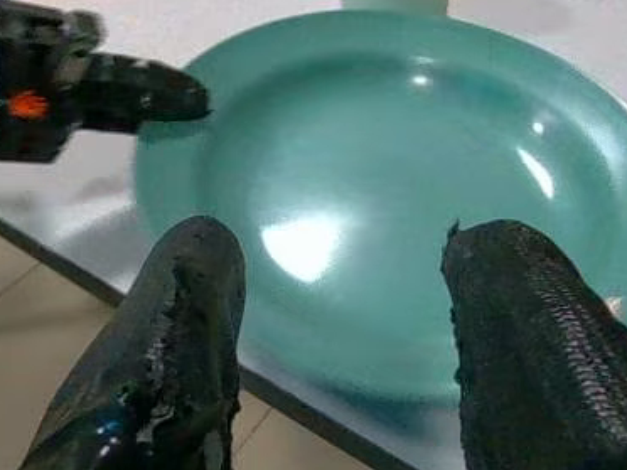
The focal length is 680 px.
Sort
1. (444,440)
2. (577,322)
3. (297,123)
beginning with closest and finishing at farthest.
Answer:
(577,322)
(444,440)
(297,123)

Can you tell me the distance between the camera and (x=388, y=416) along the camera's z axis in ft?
0.803

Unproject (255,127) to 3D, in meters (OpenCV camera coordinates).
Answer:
(-0.029, -0.053, 0.331)

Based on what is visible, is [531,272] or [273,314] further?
[273,314]

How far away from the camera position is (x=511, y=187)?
0.313 meters

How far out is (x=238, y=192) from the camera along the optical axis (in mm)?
310

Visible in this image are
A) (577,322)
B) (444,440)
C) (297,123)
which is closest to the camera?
(577,322)

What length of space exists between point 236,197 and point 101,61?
8.3 centimetres

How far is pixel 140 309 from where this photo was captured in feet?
0.240

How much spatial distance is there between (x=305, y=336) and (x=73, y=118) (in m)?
0.130

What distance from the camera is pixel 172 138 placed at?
0.302m

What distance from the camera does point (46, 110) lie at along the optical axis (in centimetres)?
26.6

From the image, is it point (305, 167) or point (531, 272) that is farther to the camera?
point (305, 167)

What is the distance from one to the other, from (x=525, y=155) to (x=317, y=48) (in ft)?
0.384

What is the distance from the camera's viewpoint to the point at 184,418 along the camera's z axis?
0.063 m

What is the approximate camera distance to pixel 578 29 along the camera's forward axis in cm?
45.9

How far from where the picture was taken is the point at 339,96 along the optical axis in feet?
1.140

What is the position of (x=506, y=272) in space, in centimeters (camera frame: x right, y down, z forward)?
(2.3, 0.4, 8.3)

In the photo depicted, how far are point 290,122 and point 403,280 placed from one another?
0.107 m

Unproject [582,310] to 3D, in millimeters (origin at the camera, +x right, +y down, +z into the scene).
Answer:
(28, 8, 72)

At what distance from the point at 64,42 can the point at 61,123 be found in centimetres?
3.5

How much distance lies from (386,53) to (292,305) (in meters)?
0.156
